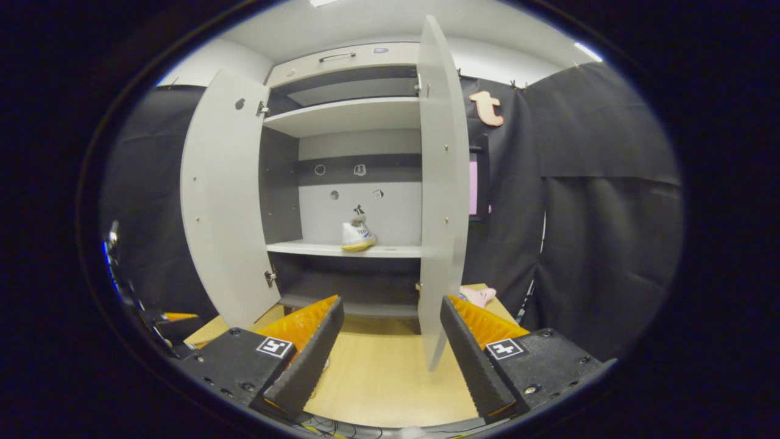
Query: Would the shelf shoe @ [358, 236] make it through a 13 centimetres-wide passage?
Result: Yes.
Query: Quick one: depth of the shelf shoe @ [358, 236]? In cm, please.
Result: Estimated at 45.3 centimetres.
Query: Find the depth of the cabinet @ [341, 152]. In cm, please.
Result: Its depth is about 65.0 centimetres.
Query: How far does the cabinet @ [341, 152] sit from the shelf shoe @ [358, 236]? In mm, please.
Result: Best guess: 396 millimetres.
